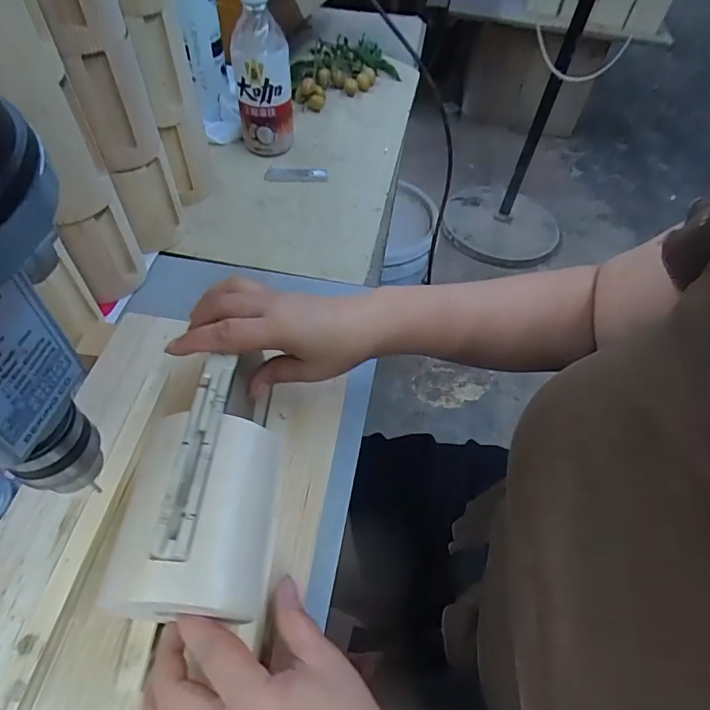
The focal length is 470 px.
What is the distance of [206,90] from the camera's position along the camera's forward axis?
616 millimetres

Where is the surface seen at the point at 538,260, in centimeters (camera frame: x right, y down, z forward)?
(62.2, -32.1, 158.2)

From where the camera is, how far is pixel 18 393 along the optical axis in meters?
0.146

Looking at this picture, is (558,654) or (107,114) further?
(107,114)

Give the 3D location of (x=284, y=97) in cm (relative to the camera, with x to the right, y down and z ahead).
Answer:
(-8.6, -31.6, 57.2)

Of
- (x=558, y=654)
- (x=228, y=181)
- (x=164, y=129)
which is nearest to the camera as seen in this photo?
(x=558, y=654)

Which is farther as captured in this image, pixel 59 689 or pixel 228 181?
pixel 228 181

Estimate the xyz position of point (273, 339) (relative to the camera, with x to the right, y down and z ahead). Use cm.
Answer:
(-5.2, -1.0, 29.7)

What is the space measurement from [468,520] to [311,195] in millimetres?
414

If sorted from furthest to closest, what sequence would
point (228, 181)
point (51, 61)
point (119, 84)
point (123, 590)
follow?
point (228, 181), point (119, 84), point (51, 61), point (123, 590)

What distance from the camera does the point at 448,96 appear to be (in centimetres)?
187.1

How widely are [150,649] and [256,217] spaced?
43.6cm

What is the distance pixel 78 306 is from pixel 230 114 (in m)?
0.383

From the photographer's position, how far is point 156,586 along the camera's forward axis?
217mm

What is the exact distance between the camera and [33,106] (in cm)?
32.8

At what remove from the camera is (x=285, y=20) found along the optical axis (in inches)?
27.60

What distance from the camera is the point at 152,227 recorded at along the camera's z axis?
489 millimetres

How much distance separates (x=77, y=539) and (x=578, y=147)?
2277 mm

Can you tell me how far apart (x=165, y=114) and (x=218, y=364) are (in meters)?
0.326

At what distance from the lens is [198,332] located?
0.295m

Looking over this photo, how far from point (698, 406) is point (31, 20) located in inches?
17.48

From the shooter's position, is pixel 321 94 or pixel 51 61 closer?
pixel 51 61

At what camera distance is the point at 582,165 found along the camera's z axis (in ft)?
6.642
